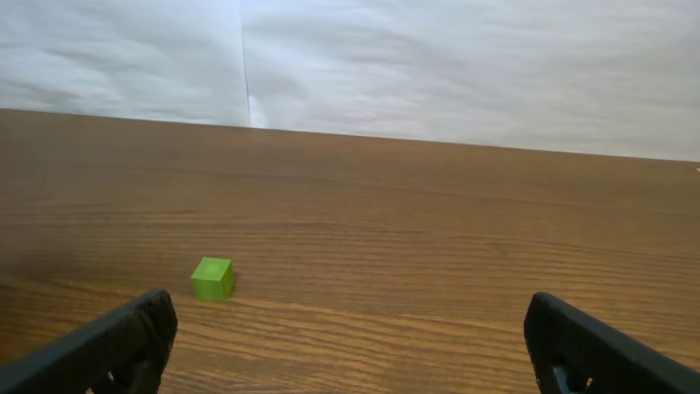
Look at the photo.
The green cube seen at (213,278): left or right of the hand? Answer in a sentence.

The green cube seen at (213,278) is positioned to the gripper's left.

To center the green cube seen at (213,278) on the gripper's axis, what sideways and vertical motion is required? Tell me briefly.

You'd move 117 mm to the left and 126 mm down.

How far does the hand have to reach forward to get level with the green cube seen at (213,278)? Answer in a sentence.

The forward distance from the fingertips along the approach axis to the green cube seen at (213,278) is 159 mm.

